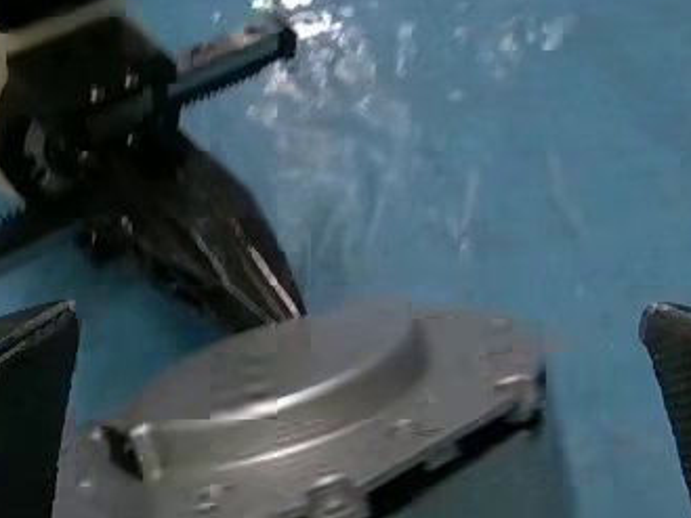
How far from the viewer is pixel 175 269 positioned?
19.1 centimetres

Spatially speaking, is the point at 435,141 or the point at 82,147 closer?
the point at 82,147

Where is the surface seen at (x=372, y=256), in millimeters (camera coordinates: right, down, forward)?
(8, 0, 253)

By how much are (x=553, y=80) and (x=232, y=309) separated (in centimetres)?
18.6

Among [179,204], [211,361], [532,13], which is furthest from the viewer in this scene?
[532,13]

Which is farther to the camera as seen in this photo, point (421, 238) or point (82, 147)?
point (421, 238)

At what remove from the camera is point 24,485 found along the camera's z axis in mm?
76

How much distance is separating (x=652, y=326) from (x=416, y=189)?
176 millimetres

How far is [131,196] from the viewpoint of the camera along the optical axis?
20.1 cm

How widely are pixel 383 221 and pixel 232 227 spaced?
0.266 ft

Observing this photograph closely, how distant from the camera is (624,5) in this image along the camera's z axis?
0.358 m

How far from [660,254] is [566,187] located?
0.042 metres

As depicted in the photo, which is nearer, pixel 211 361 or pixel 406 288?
pixel 211 361

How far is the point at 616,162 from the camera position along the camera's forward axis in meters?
0.272

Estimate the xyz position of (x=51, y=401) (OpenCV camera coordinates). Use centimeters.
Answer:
(-3.1, 1.5, 8.5)

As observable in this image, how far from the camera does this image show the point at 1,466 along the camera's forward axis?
0.071 meters

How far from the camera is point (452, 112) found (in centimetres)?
31.2

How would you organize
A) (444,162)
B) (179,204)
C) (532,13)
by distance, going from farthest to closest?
1. (532,13)
2. (444,162)
3. (179,204)

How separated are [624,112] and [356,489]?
22.8cm

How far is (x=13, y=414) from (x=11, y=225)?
154 millimetres

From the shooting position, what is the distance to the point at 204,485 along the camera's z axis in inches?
4.42

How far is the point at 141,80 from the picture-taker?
0.203 meters

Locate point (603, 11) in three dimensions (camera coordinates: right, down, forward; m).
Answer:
(0.108, -0.104, 0.357)
